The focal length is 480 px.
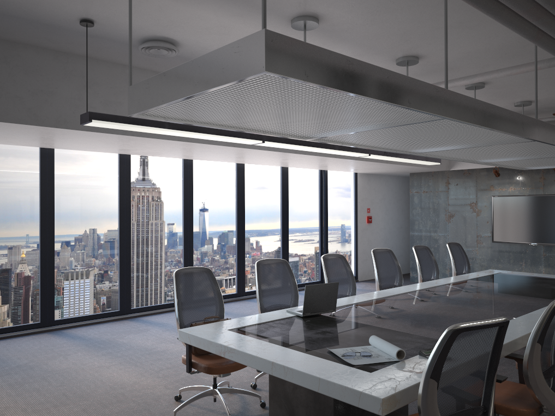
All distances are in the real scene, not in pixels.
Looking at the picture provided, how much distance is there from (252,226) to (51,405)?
218 inches

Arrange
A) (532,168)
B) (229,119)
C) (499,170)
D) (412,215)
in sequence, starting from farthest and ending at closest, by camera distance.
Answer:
(412,215)
(499,170)
(532,168)
(229,119)

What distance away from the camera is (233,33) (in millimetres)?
4577

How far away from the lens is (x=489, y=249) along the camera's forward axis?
995cm

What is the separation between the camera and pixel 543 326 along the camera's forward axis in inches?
111

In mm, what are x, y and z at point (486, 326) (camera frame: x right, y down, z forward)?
(951, 541, 2202)

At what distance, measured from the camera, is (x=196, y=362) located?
12.6ft

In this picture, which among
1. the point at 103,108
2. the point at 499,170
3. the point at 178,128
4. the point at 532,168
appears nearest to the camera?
the point at 178,128

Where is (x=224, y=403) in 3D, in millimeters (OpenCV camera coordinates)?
(-423, 1549, 3829)

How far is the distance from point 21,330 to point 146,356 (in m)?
2.22

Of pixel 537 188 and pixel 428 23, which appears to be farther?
pixel 537 188

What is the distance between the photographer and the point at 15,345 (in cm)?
605

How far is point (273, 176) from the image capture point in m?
9.71

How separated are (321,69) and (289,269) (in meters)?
3.00

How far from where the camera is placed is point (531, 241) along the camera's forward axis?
9.22m

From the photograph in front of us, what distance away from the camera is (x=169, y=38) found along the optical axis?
472 cm

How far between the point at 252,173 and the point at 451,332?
7371 mm

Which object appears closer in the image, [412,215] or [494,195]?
[494,195]

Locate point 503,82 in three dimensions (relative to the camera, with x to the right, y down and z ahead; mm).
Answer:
(2968, -1656, 6355)

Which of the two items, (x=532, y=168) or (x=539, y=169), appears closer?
(x=532, y=168)

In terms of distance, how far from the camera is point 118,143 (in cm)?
616

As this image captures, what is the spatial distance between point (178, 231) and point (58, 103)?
11.7 feet

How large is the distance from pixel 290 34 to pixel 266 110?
1.83 metres
